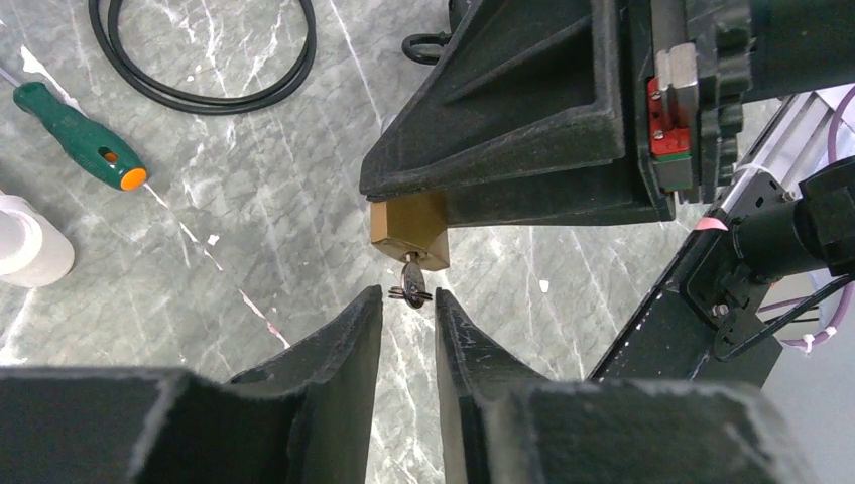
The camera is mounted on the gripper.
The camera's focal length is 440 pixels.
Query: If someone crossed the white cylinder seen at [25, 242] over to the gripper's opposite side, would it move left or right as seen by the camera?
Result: right
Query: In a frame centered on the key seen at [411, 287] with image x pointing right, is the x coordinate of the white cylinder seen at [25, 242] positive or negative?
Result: negative
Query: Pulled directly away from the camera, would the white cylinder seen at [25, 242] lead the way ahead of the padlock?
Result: yes
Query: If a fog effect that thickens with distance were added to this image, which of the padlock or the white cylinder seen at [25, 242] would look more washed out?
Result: the white cylinder
